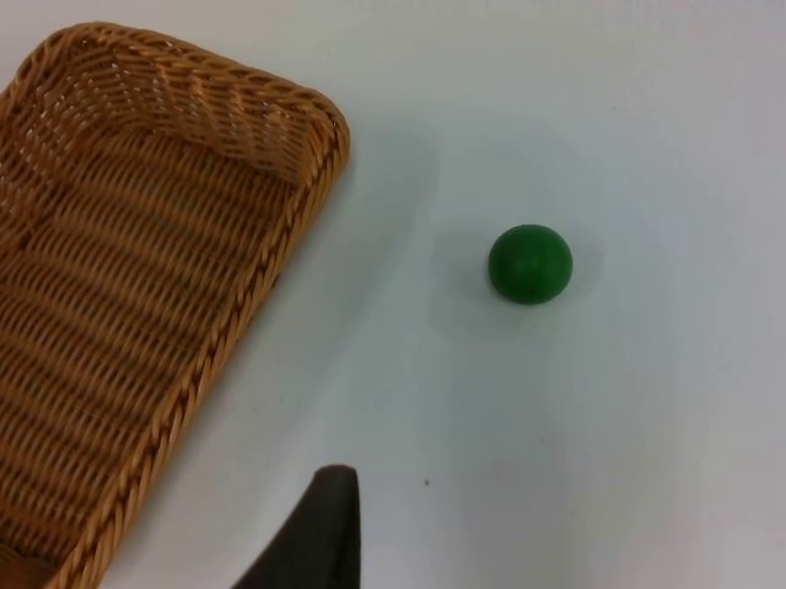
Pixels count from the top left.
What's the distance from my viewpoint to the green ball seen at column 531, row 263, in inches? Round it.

Approx. 15 inches

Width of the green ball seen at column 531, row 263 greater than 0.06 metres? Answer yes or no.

No

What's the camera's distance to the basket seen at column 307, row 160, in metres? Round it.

Approx. 0.39 metres

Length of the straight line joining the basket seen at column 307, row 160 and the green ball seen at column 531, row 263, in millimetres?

Approx. 129 millimetres

